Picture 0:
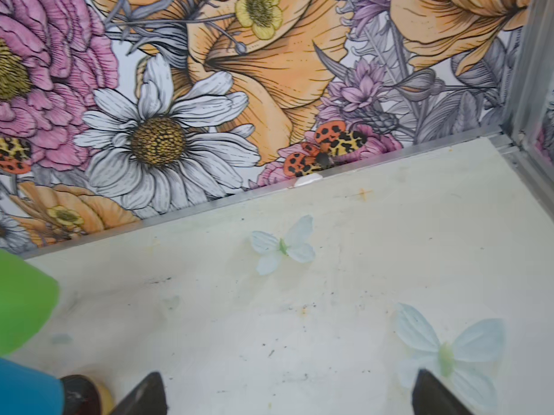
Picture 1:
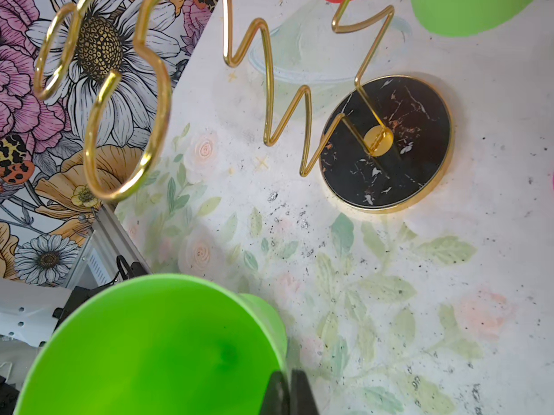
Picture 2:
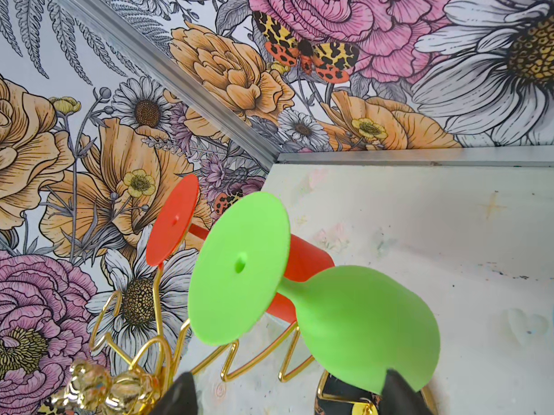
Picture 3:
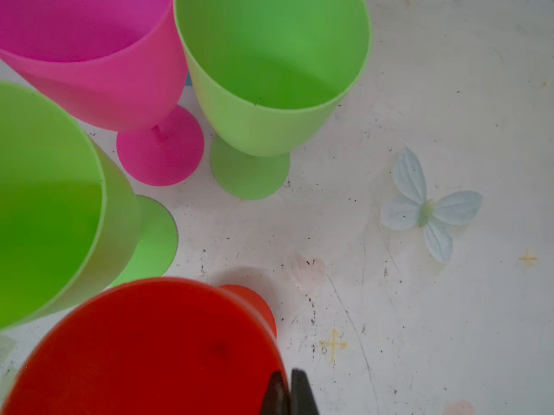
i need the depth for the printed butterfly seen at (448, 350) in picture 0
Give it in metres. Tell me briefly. 0.30 m or so.
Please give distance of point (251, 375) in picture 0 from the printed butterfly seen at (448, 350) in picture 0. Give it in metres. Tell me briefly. Just about 0.21 m.
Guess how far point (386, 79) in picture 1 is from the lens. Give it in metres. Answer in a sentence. It's about 0.36 m away.
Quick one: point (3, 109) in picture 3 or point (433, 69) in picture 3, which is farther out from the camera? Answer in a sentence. Point (433, 69) in picture 3 is farther.
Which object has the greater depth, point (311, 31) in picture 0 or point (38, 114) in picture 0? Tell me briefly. Point (38, 114) in picture 0.
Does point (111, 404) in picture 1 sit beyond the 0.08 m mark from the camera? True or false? True
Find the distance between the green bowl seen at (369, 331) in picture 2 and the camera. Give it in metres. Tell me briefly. Close to 0.18 m.
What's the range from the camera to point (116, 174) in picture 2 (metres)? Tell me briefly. About 0.65 m.
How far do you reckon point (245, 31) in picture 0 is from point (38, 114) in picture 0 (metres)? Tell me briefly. Roughly 0.34 m.
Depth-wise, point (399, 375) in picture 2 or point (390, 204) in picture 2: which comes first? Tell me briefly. Point (399, 375) in picture 2.
